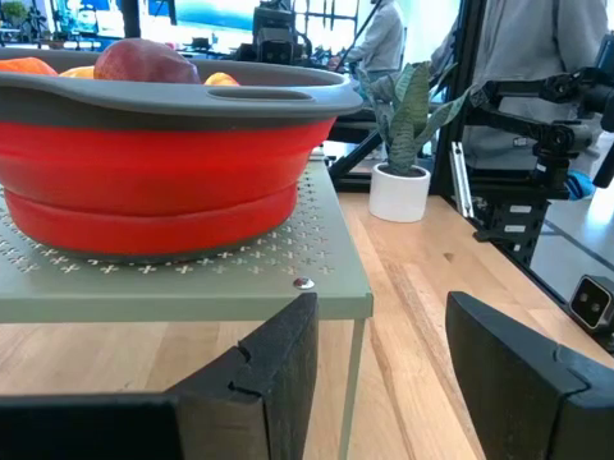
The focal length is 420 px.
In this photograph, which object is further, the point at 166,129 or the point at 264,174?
the point at 264,174

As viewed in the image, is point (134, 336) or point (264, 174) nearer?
point (264, 174)

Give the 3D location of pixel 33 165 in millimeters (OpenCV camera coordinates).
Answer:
(-92, -22, 148)

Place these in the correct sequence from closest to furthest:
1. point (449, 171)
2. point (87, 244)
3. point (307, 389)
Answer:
point (307, 389), point (87, 244), point (449, 171)

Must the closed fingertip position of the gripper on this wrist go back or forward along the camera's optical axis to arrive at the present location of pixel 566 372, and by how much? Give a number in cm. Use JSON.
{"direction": "back", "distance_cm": 4.8}

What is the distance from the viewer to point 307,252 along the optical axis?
0.212 m

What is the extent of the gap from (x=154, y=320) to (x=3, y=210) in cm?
13.3

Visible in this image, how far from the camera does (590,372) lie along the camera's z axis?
6.0 cm

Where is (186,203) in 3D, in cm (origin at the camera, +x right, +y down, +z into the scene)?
(-4.6, -1.0, 16.4)

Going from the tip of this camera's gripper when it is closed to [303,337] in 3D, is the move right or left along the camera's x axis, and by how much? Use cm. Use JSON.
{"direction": "left", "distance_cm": 2.0}

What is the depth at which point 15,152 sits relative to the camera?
0.145 metres

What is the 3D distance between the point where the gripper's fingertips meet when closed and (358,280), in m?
0.081

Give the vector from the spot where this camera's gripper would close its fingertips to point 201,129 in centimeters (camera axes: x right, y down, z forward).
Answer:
(-5.1, -5.1, 2.1)

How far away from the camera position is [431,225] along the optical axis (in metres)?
0.655

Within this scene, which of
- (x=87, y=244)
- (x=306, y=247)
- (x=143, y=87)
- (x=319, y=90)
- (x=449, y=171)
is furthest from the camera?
(x=449, y=171)

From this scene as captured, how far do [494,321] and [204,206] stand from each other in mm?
121

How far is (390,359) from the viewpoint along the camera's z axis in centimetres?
36.0

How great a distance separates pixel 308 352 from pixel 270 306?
90 millimetres

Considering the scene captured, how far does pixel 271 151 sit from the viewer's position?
150 mm

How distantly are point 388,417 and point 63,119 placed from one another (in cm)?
28.0

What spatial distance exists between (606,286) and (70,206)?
1.497 feet

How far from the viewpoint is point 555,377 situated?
59 mm

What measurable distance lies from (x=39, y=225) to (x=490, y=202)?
31.41 inches

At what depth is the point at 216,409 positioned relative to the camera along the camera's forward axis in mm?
45

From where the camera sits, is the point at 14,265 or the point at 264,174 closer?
the point at 264,174

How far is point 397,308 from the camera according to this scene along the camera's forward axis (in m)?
0.434

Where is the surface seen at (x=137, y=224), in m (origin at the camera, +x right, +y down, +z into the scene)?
(-0.067, -0.002, 0.170)
